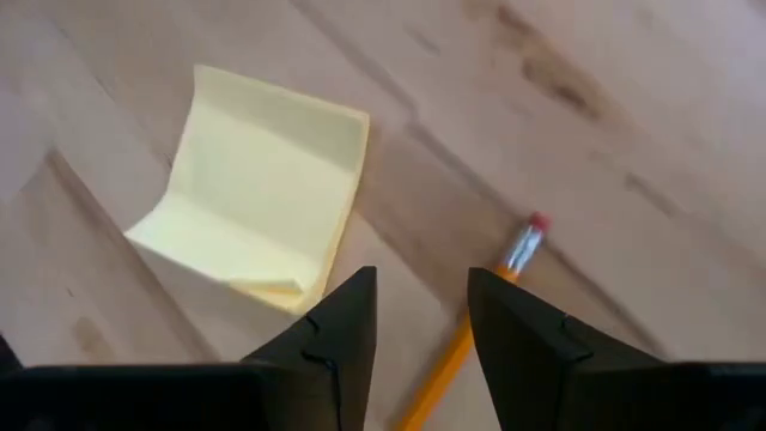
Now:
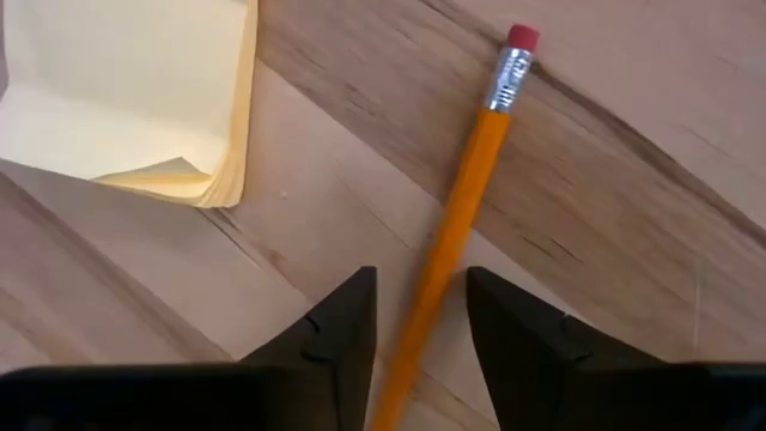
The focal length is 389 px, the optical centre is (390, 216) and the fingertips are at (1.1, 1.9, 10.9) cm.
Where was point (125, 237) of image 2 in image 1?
[229, 328]
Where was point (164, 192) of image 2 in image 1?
[270, 300]
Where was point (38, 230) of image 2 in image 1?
[150, 300]
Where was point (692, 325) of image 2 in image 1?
out of view
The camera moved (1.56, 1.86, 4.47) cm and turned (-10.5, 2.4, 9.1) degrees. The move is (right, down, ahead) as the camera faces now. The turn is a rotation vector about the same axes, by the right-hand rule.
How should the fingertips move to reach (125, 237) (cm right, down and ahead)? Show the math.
Same point in image 1: (229, 328)
Lens distortion: small
Without the rotation = (229, 328) rotated by (10.5, -2.4, -9.1) degrees = (230, 280)
Parallax in x = 230 − 125 = 105 px
Pixels from centre = 230 − 390 = -160 px
Depth = (focal length × move right − pixels from centre × move ahead) / parallax = (389 × 1.56 − (-160) × 4.47) / 105 = (606.84 − (-715.2)) / 105 = 1322.04 / 105 = 12.6 cm
Right of the camera = (x − centre x) × depth / focal length = (125 − 390) × 12.6 / 389 = -8.6 cm
Down from the camera = (y − centre y) × depth / focal length = (237 − 216) × 12.6 / 389 = 0.7 cm
From the fingertips = (right, down, depth) − fingertips = (-8.6, 0.7, 12.6) − (1.1, 1.9, 10.9) = (-9.7, -1.2, 1.7) cm
Would closing now pinch that exact spot? no
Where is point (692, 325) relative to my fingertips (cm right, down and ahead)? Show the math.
Same point in image 1: out of view, so can't triangulate
Depth by eye ≈ 9.5 cm
Right of the camera = (x − centre x) × depth / focal length = (692 − 390) × 9.5 / 389 = 7.4 cm
Down from the camera = (y − centre y) × depth / focal length = (325 − 216) × 9.5 / 389 = 2.7 cm
From the fingertips = (right, down, depth) − fingertips = (7.4, 2.7, 9.5) − (1.1, 1.9, 10.9) = (6.3, 0.8, -1.4) cm
Would closing now pinch that exact spot? no
